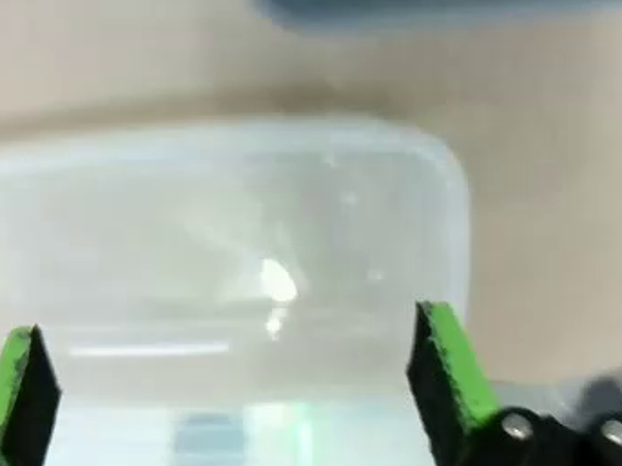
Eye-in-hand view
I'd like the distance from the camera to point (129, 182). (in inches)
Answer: 15.6 in
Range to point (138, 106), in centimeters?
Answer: 37.7 cm
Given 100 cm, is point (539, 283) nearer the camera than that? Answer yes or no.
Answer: yes
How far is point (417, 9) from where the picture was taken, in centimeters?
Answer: 24.5 cm
